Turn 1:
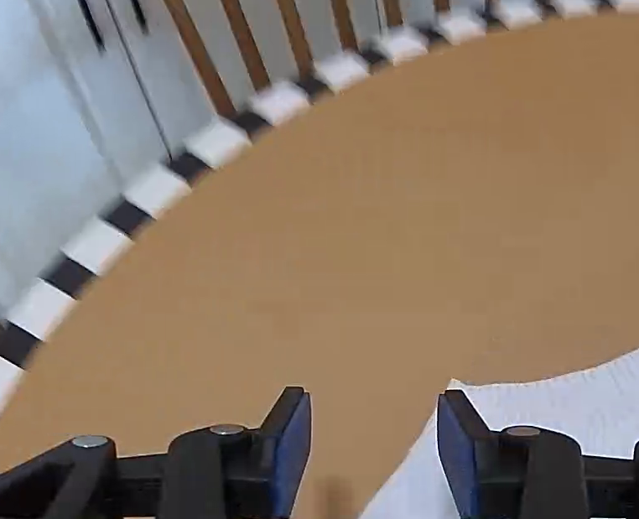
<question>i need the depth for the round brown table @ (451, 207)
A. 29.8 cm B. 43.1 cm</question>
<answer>A. 29.8 cm</answer>
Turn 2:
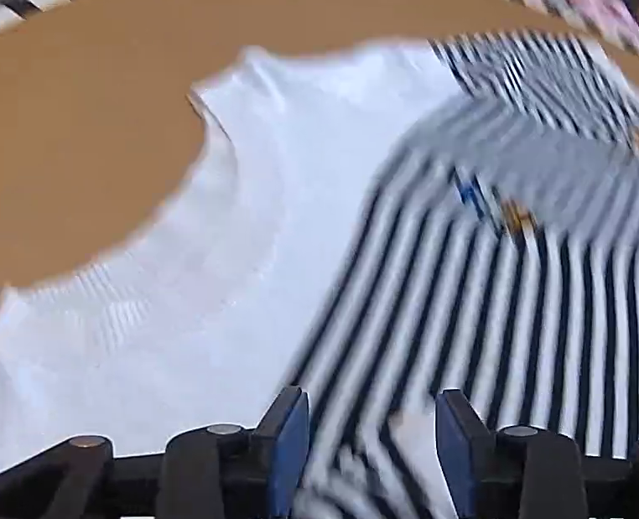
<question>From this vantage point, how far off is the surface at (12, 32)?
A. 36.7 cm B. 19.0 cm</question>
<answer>A. 36.7 cm</answer>
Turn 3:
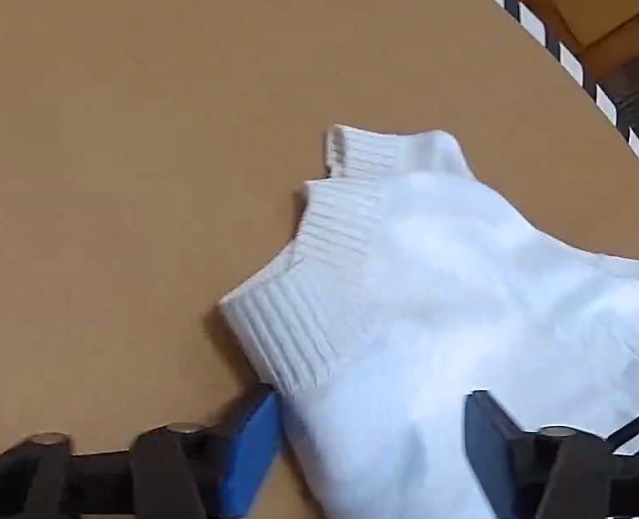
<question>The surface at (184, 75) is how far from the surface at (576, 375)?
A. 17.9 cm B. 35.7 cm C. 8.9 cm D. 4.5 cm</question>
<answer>A. 17.9 cm</answer>
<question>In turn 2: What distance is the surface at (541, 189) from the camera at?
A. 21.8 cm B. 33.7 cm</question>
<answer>B. 33.7 cm</answer>
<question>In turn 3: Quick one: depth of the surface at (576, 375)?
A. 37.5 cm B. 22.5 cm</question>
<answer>B. 22.5 cm</answer>
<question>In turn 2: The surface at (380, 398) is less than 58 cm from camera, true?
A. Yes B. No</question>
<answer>A. Yes</answer>
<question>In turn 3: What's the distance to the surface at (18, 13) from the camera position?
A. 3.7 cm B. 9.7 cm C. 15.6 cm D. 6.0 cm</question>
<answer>C. 15.6 cm</answer>
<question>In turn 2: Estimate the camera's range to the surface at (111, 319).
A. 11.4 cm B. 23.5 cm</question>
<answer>B. 23.5 cm</answer>
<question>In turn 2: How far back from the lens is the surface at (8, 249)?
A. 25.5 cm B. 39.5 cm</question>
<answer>A. 25.5 cm</answer>
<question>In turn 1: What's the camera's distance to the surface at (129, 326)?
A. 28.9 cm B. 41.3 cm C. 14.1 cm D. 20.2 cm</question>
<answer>A. 28.9 cm</answer>
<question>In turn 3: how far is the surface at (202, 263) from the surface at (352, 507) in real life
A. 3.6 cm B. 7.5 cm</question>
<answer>B. 7.5 cm</answer>
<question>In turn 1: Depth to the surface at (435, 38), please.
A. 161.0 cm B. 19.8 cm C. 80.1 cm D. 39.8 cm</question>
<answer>D. 39.8 cm</answer>
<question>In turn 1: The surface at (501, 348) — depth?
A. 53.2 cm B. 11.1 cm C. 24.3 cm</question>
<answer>C. 24.3 cm</answer>
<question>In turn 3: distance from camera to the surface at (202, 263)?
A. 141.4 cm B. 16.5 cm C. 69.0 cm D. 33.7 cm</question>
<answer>B. 16.5 cm</answer>
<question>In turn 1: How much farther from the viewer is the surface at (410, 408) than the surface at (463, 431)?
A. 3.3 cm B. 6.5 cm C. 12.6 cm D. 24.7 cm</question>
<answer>C. 12.6 cm</answer>
